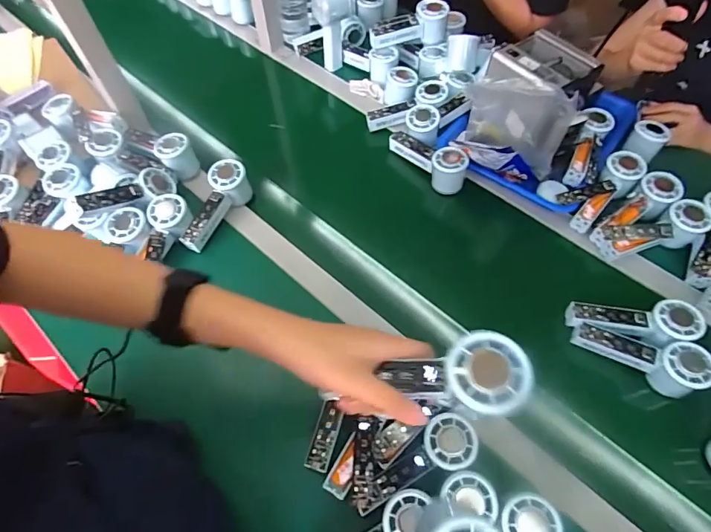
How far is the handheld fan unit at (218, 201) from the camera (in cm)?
66.2
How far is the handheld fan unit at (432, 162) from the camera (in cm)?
71.4
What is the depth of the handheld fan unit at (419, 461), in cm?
45.7
